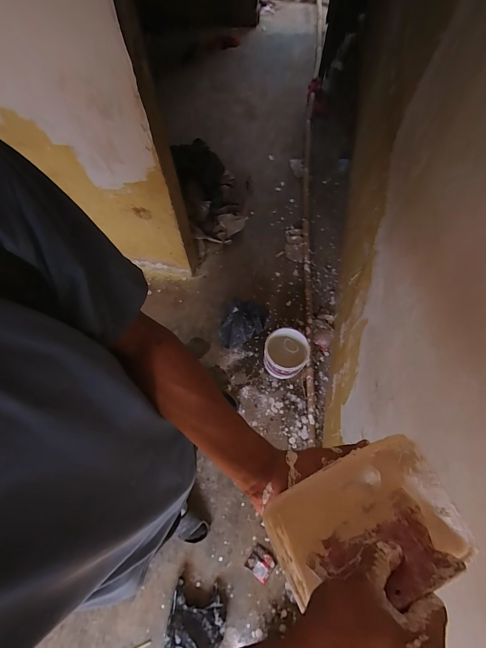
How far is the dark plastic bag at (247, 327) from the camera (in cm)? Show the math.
Edges: (220, 324), (265, 324)
True size ≈ 20.8 cm
Apparent size = 265 − 220 = 45 px
Focal length ≈ 310 px
Distance from the camera = focal length × true size ÷ apparent size = 310 × 20.8 ÷ 45 = 143.3 cm
